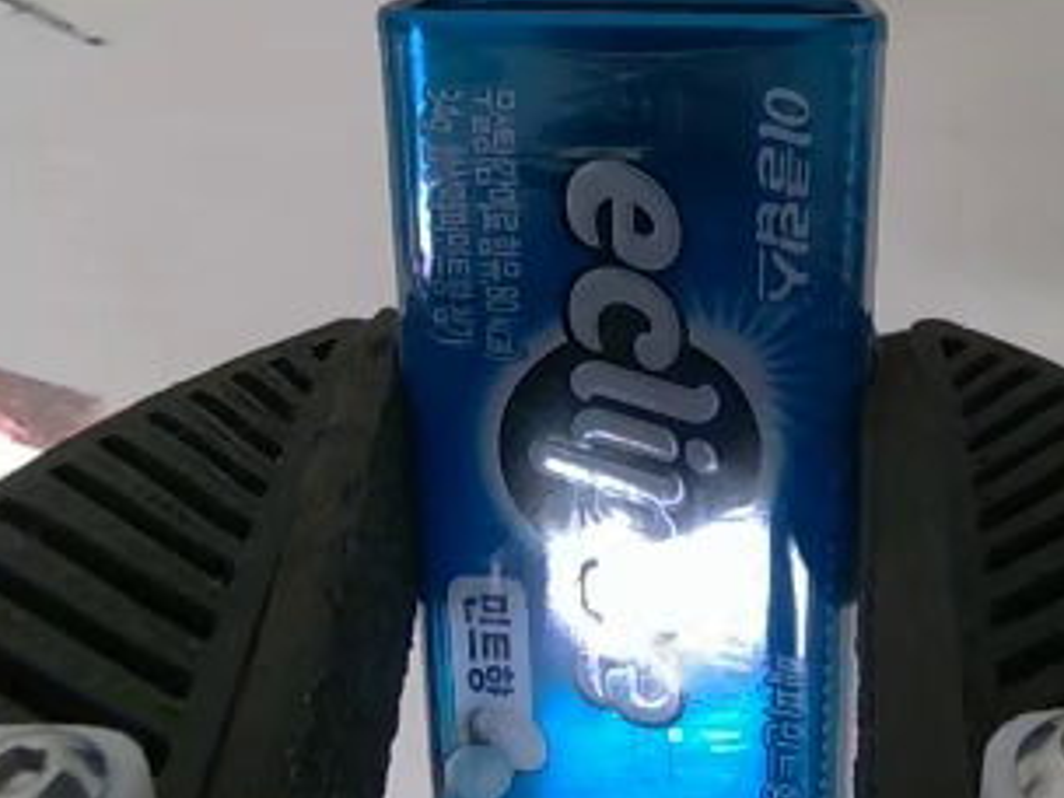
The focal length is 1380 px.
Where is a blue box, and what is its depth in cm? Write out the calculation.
Position in the image: (624, 166)
Opposite edges: (414, 423), (855, 423)
Apparent span = 855 - 414 = 441 px
True span ≈ 3.5 cm
Depth = focal length × true span / apparent span = 1380 × 3.5 / 441 = 11.0 cm
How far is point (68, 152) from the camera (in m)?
0.204
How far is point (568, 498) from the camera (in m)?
0.110
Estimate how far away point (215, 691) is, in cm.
7.6
